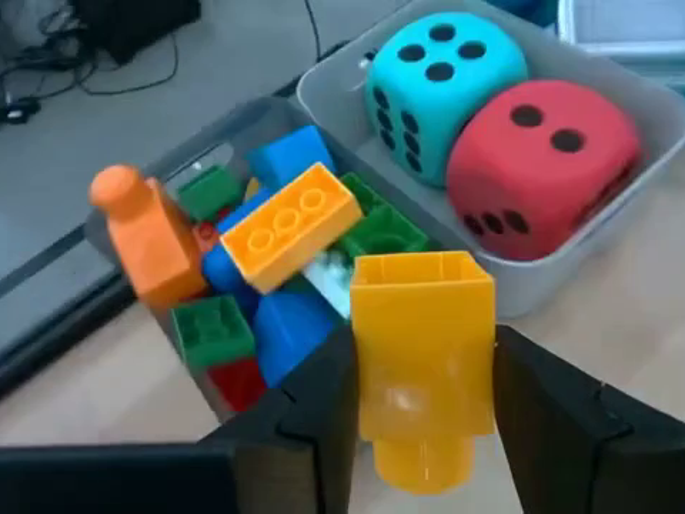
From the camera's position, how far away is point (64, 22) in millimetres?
2149

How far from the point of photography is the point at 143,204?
0.257m

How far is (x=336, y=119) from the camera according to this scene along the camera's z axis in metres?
0.327

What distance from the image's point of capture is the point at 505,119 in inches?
9.49

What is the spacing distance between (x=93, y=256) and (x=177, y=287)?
4.831 feet

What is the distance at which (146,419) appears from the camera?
0.289m

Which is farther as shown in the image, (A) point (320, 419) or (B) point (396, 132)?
(B) point (396, 132)

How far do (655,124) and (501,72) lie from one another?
8.7 centimetres

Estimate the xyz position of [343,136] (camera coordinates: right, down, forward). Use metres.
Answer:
(0.001, -0.089, 0.342)

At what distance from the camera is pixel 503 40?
27.1 centimetres

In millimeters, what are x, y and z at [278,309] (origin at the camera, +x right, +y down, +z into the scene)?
(-31, 26, 230)

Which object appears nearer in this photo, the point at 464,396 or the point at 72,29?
the point at 464,396

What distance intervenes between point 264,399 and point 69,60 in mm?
2513

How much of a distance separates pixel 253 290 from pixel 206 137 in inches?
4.15

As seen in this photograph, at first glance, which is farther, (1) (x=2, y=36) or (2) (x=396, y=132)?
(1) (x=2, y=36)

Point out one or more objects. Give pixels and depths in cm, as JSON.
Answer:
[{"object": "yellow brick", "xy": [418, 361], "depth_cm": 10.0}]

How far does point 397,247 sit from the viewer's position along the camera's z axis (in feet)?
0.765

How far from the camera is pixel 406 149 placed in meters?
0.309
